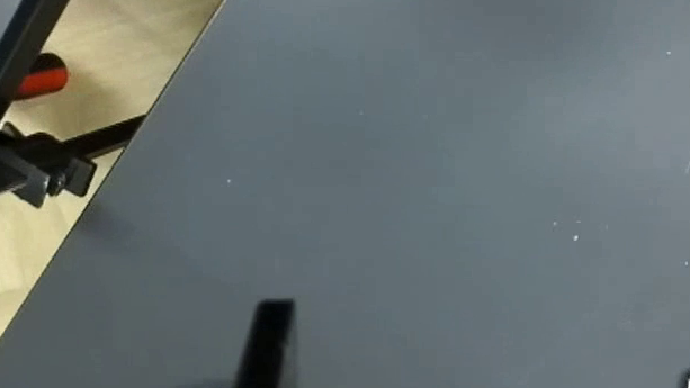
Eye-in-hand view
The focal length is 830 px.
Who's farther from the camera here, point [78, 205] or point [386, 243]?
Point [78, 205].
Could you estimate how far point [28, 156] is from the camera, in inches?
18.0 inches.
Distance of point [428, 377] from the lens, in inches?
17.7 inches.
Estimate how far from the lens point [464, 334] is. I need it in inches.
17.3 inches.
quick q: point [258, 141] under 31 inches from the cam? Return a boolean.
True
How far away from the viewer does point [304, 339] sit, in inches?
18.1 inches.
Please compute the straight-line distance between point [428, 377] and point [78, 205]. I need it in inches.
40.0 inches.
